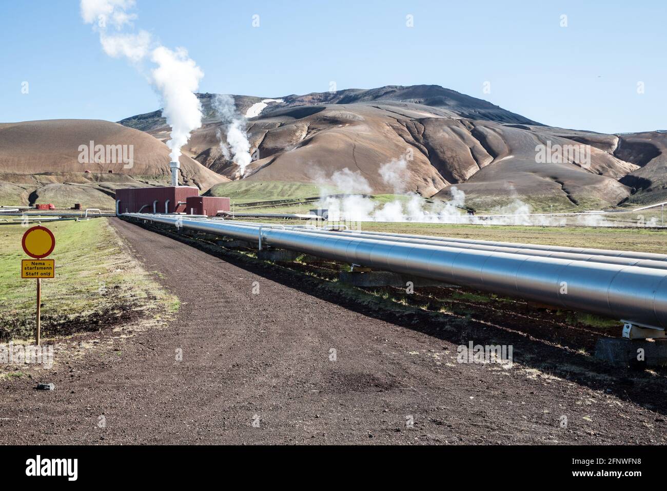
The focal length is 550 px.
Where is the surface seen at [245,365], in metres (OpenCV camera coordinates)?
(-1.55, 2.12, 9.72)

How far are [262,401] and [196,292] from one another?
1033cm

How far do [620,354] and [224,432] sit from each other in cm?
706

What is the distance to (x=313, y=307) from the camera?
15.3m

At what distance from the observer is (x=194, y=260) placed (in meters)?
26.9

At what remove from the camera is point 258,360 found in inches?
396

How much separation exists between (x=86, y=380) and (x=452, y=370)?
6.08 m

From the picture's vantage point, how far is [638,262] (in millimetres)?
12094

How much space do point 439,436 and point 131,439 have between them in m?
3.66

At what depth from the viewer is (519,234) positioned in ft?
171

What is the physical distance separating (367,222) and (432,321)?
65.8m

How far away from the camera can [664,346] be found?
31.2ft

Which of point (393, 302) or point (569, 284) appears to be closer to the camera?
point (569, 284)

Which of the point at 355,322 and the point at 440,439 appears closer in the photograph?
the point at 440,439

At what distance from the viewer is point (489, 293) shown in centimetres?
1686

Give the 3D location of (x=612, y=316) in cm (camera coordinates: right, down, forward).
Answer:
(527, 134, 1042)

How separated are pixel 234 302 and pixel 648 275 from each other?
10.6 metres

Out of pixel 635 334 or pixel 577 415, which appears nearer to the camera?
pixel 577 415

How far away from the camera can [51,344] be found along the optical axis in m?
11.3

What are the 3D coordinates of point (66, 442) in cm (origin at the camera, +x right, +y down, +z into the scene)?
(-310, 230, 643)

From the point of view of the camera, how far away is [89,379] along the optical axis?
8984 mm
